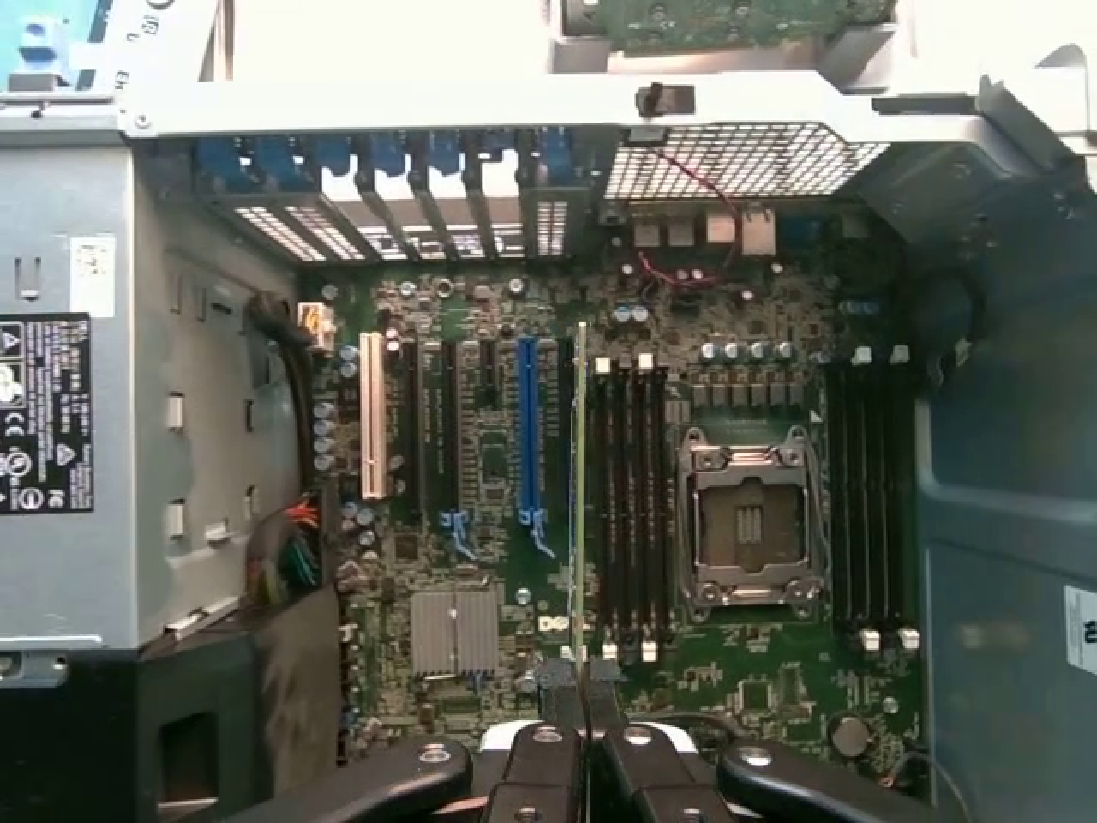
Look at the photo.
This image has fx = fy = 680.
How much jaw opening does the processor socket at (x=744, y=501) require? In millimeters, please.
72 millimeters.
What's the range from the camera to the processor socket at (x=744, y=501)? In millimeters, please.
359 millimeters.
